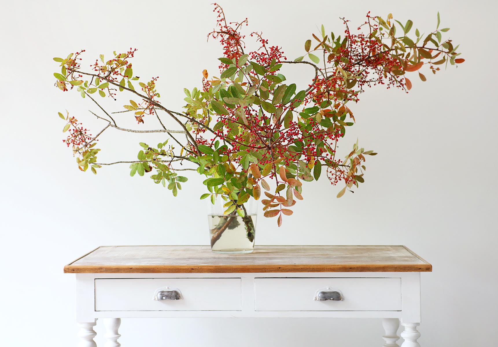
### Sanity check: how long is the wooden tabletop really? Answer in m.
1.20

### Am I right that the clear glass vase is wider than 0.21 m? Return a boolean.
false

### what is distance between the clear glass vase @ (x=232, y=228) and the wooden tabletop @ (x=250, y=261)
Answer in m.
0.16

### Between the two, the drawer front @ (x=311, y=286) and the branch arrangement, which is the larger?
branch arrangement

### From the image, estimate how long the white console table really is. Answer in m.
1.11

